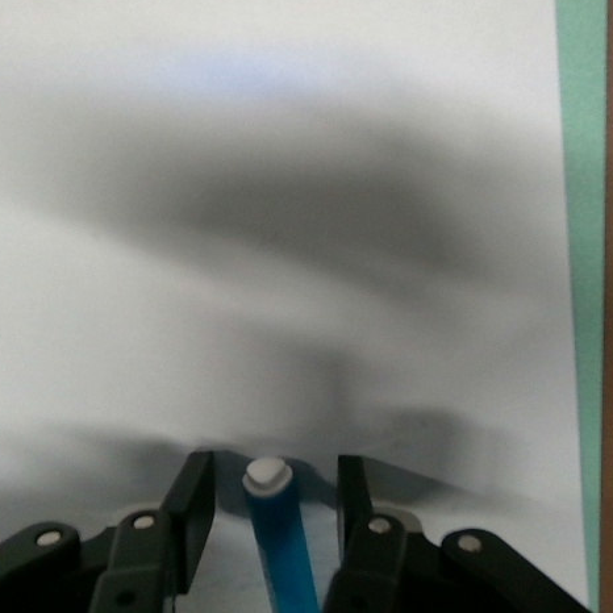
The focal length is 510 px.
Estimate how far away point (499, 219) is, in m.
0.13
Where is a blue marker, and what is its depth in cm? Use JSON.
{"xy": [270, 480], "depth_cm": 14.7}
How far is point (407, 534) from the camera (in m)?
0.12
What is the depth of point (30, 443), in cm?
16.3
